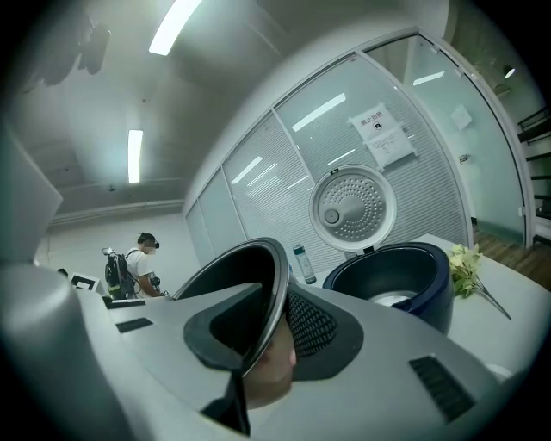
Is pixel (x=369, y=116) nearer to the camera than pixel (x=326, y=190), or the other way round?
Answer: Pixel (x=326, y=190), by the look of it.
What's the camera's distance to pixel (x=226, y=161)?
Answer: Estimated at 1.76 m.
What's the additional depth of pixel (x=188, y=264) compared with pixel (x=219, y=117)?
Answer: 1.12 m.
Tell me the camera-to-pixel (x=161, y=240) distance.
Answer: Estimated at 2.54 m.
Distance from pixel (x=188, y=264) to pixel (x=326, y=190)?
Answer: Around 3.51 m.
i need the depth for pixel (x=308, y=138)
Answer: Estimated at 1.05 m.
